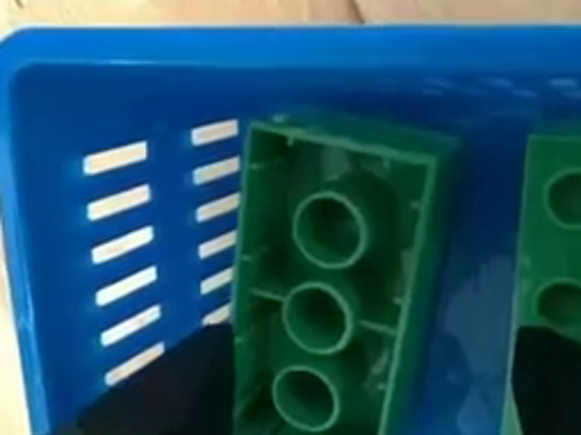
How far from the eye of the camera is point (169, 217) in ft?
0.40

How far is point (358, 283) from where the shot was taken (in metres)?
0.12

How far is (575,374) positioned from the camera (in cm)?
8.6

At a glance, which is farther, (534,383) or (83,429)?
(534,383)

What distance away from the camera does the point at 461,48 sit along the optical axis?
0.07 meters

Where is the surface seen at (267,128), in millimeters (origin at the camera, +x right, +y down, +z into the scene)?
(-4, -14, 120)

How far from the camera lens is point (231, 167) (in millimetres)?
136

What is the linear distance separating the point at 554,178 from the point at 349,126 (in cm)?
3.4

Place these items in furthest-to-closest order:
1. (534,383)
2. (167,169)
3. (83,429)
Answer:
(167,169) > (534,383) > (83,429)

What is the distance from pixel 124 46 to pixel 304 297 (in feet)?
0.19

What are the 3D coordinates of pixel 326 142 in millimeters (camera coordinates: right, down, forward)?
(6, -12, 118)

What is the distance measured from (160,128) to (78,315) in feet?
0.10

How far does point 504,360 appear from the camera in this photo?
0.14 meters

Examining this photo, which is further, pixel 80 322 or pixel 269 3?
pixel 269 3

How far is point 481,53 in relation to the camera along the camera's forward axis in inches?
2.55

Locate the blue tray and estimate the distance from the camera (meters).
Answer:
[71,99], 0.099 meters

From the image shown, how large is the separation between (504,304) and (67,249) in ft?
0.26

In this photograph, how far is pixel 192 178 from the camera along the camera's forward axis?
5.03 inches
